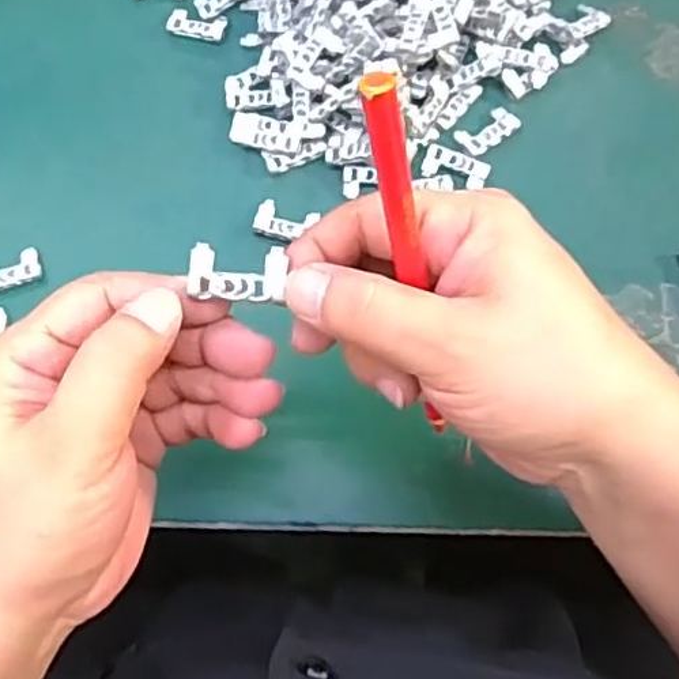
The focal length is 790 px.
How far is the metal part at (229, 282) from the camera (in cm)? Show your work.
Edges: (186, 272), (287, 277)
Real span ≈ 3.1 cm
Span in pixels = √((287 - 186)² + (277 - 272)²) = 101 px
Distance from the camera = focal length · real span / span in pixels = 790 · 3.1 / 101 = 24.2 cm
